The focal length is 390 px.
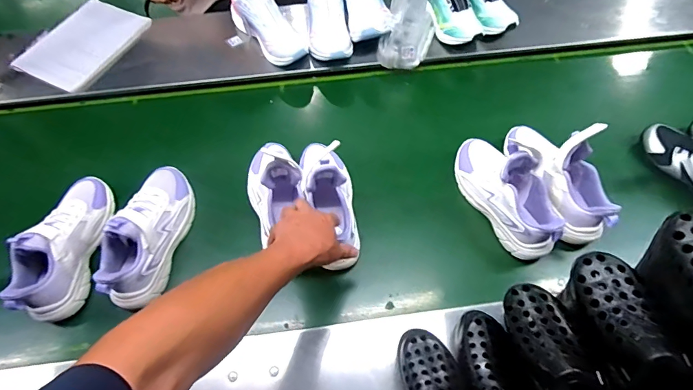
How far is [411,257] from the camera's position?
2.499 feet

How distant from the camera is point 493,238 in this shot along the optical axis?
0.738 metres

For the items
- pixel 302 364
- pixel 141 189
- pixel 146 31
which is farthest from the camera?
pixel 146 31

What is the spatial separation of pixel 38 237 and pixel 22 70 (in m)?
0.581

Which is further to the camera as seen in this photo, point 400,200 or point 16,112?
point 16,112

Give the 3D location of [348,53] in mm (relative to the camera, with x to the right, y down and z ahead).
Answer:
(4, -311, 854)

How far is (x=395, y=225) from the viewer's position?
0.761 metres

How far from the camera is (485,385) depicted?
1.614 ft

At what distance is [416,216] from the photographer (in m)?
0.769

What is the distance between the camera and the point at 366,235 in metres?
0.746

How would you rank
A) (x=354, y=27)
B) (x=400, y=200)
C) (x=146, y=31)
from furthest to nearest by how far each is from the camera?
(x=146, y=31) → (x=354, y=27) → (x=400, y=200)

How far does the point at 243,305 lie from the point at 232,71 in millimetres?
790

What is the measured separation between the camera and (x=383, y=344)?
23.74 inches

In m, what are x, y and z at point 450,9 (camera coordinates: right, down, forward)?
(0.237, -0.423, 0.881)

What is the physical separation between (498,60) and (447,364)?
28.73 inches

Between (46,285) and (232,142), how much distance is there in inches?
16.73

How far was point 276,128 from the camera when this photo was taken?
869 mm

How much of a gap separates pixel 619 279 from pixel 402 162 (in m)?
0.452

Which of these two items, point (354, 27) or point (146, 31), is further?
point (146, 31)

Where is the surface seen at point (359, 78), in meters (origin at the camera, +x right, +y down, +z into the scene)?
(0.032, -0.278, 0.926)

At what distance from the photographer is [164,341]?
30.4cm

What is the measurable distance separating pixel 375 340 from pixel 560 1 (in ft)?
3.159

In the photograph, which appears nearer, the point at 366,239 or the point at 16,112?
the point at 366,239
